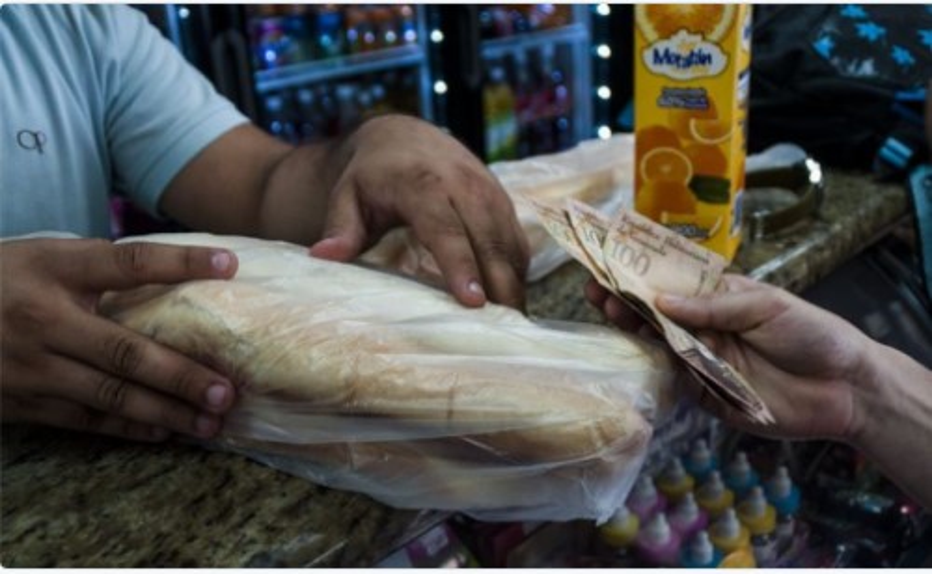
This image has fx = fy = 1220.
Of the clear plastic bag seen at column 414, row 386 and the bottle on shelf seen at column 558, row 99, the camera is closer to the clear plastic bag.
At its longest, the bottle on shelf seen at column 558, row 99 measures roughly twenty-three centimetres.
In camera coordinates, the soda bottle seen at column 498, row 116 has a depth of two hundred forty-seven centimetres.
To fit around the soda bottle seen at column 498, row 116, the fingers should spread six centimetres.
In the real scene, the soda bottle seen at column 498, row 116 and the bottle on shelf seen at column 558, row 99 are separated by twenty-four centimetres, point to point.
